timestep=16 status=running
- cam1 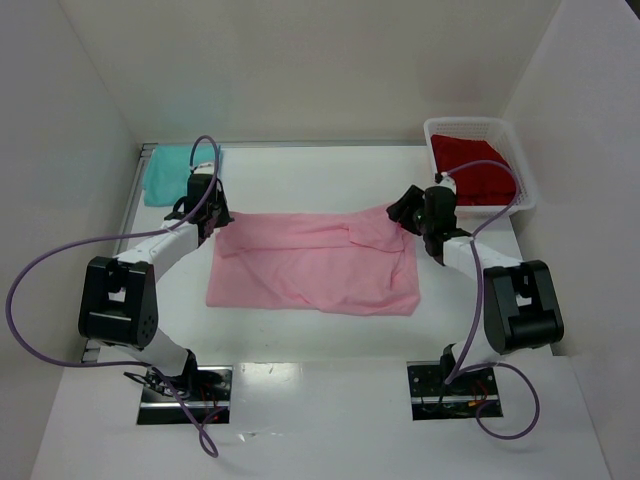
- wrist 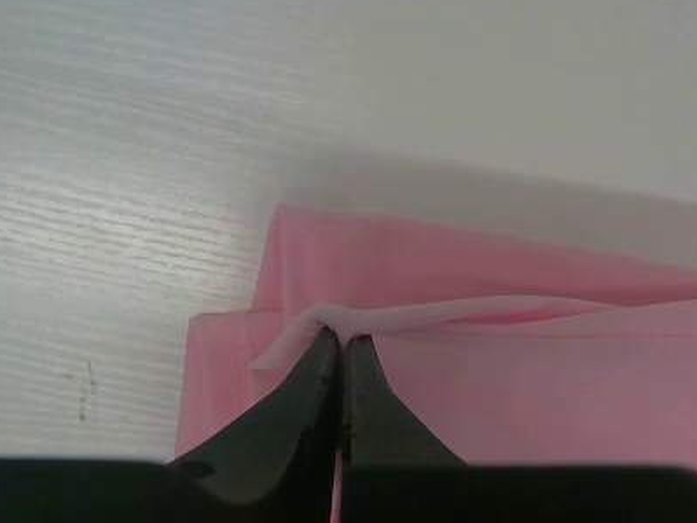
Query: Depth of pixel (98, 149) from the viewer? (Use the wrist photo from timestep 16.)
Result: about 22.5 centimetres
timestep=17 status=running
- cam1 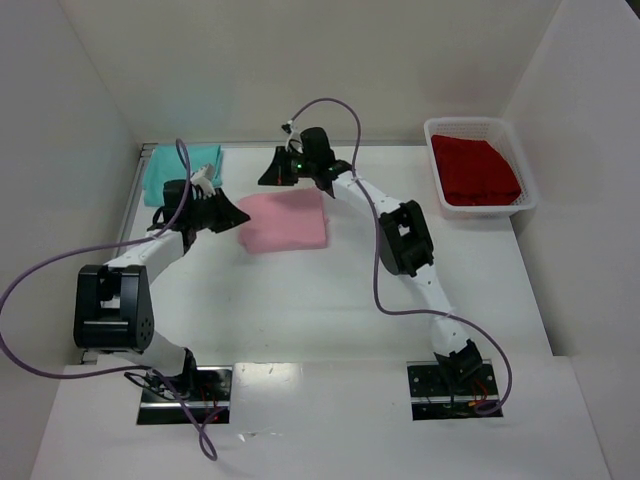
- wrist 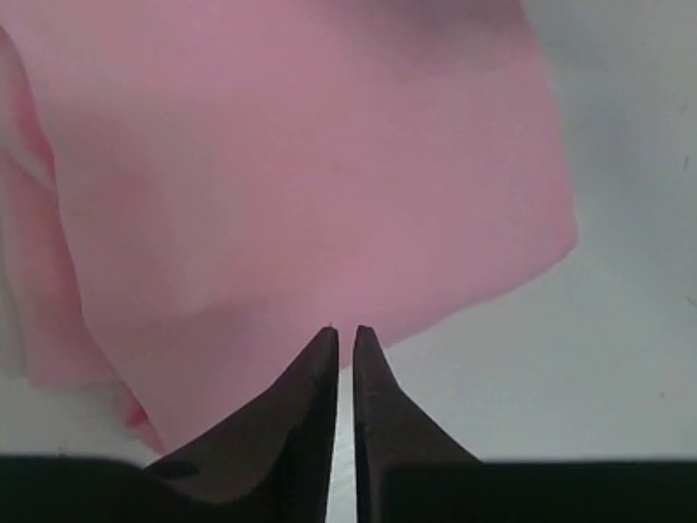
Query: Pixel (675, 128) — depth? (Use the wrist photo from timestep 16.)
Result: about 24.4 centimetres
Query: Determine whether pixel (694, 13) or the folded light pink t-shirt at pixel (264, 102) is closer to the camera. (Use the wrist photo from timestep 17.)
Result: the folded light pink t-shirt at pixel (264, 102)
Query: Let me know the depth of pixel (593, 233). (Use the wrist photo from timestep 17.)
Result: about 39.9 centimetres
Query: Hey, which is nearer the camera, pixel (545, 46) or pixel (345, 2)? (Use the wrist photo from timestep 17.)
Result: pixel (345, 2)
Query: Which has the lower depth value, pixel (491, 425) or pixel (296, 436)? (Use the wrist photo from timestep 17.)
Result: pixel (296, 436)
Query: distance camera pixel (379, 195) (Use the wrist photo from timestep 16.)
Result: about 23.4 centimetres
